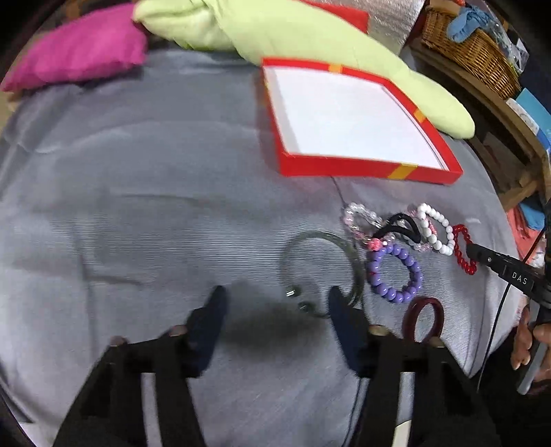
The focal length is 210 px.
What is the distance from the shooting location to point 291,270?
142 mm

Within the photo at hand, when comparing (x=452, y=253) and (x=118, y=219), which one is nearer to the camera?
(x=118, y=219)

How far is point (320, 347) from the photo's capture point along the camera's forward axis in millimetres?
123

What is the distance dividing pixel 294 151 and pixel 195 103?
157 mm

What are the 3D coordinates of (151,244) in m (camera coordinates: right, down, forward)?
(-0.087, 0.006, 0.132)

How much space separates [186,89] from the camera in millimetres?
249

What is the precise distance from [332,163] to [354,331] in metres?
0.14

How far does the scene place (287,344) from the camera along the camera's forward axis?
0.12 m

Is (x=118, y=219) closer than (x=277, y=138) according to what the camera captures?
Yes

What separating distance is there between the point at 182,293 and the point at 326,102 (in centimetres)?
30.7

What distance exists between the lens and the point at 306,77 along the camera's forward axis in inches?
11.95

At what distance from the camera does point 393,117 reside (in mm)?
293

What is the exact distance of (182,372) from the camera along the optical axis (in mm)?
55

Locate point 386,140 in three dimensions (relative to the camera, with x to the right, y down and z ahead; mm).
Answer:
(155, -134, 243)

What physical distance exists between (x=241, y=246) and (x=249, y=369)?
0.08m

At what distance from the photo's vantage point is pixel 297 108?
0.24m

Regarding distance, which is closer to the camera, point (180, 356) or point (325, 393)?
point (180, 356)
